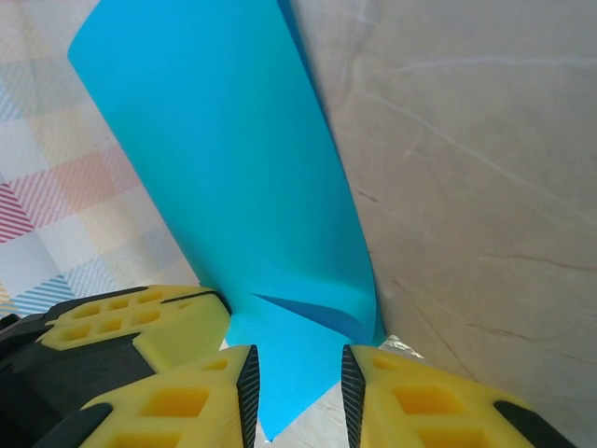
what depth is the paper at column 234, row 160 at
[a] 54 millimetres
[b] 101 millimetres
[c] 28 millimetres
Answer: [b]
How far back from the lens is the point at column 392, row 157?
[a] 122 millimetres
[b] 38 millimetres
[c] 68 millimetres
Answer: [c]
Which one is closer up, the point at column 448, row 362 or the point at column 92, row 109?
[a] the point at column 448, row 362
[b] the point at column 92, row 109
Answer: [a]
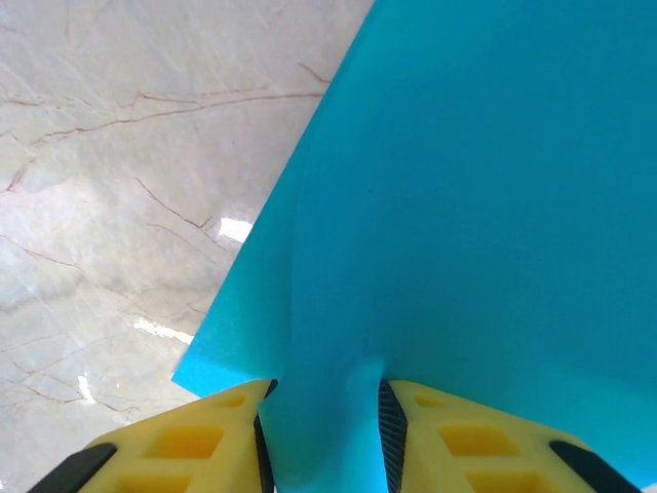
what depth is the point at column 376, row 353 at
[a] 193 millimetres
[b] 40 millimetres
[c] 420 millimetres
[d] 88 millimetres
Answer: [d]
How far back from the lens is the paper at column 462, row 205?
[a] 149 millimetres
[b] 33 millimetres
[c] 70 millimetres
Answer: [c]
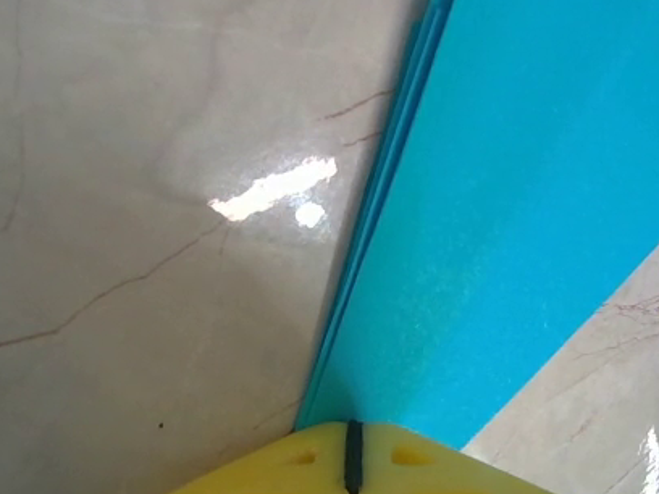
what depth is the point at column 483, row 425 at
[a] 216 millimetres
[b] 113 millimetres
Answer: [b]
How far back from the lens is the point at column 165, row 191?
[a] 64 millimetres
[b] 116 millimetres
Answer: [a]
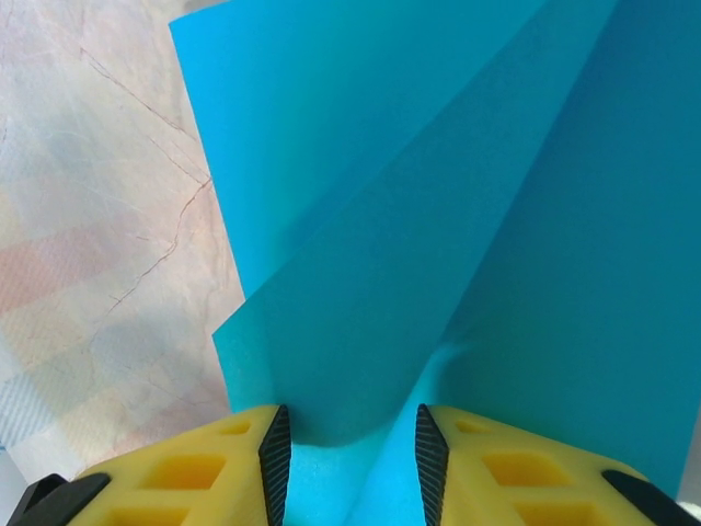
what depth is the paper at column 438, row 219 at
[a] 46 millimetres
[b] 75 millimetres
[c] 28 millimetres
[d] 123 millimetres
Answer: [b]
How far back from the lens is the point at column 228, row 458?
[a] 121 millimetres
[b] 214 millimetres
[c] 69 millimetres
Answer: [c]
